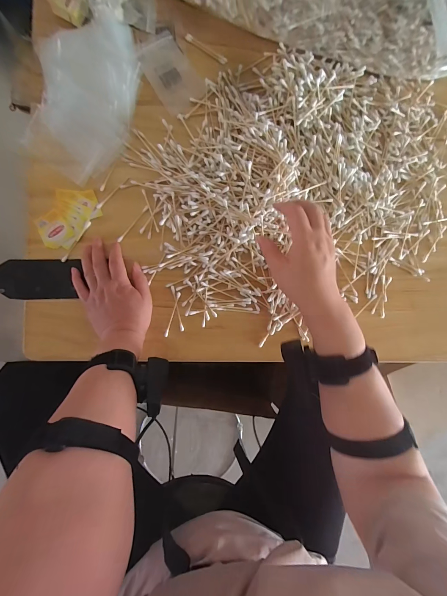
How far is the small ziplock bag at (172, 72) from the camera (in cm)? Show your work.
Edges: (140, 43), (187, 111)
Real size ≈ 12.9 cm
Apparent size = √((187 − 140)² + (111 − 43)²) = 83 px
Focal length ≈ 270 px
Depth = focal length × real size / apparent size = 270 × 12.9 / 83 = 42.0 cm
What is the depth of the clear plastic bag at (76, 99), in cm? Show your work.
Edges: (104, 13), (79, 185)
Real size ≈ 25.9 cm
Apparent size = √((104 − 79)² + (185 − 13)²) = 174 px
Depth = focal length × real size / apparent size = 270 × 25.9 / 174 = 40.2 cm
